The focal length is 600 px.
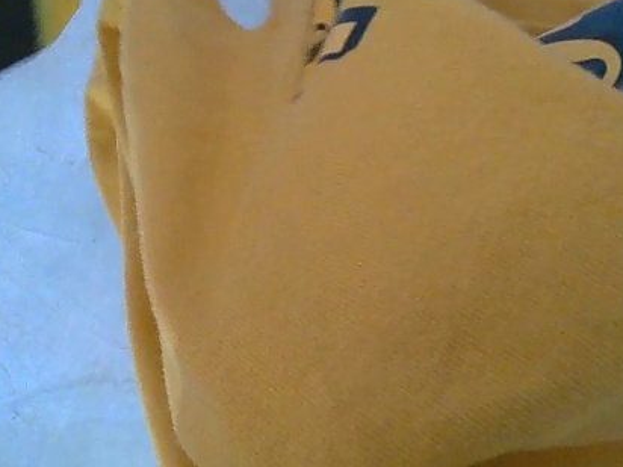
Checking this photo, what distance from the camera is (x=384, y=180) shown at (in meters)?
0.081

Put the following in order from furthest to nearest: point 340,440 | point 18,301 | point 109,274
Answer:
point 18,301, point 109,274, point 340,440

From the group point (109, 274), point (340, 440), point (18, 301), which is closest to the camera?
point (340, 440)

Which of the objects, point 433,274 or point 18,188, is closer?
point 433,274

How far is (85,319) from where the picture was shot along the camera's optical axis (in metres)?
0.331

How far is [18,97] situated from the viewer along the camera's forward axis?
0.427 meters

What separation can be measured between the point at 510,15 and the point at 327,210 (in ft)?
0.571

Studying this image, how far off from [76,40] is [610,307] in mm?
419

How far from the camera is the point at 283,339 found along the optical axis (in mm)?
74

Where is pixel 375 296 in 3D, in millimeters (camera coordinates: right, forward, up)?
(8, 74, -8)

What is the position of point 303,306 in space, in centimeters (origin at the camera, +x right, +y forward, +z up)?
(-0.1, 7.6, -0.9)

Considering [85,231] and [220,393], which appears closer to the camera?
[220,393]

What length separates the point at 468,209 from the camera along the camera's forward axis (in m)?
0.075

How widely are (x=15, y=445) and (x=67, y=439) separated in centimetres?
4.4

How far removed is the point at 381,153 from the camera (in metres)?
0.084

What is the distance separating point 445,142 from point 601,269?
0.083ft

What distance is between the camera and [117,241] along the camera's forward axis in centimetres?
33.4

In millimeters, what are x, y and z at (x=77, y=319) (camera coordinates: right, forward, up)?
(-134, 334, -49)

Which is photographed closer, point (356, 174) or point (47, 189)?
point (356, 174)

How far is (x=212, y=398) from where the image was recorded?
0.073 m

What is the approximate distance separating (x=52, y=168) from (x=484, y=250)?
14.52 inches

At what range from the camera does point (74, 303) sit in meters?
0.339

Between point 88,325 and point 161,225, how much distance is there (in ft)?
0.867
